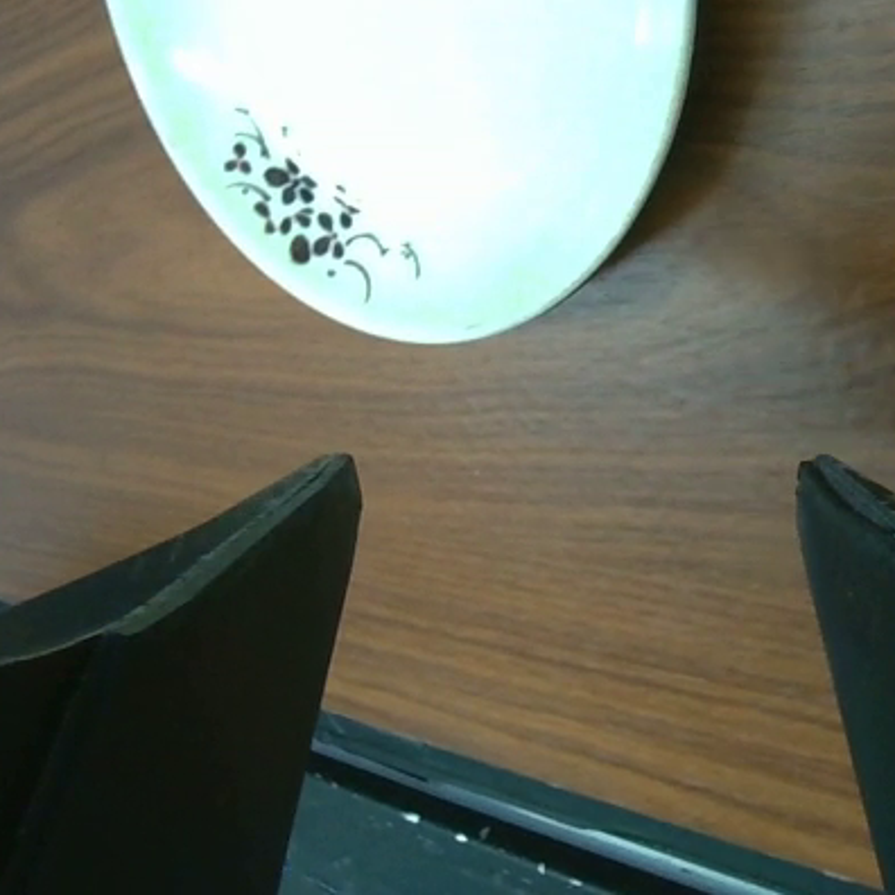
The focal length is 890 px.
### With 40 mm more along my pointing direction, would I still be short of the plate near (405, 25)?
Yep

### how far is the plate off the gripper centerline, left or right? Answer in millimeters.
36 mm to the left

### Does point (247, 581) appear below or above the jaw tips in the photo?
Below

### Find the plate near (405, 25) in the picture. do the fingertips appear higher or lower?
Lower

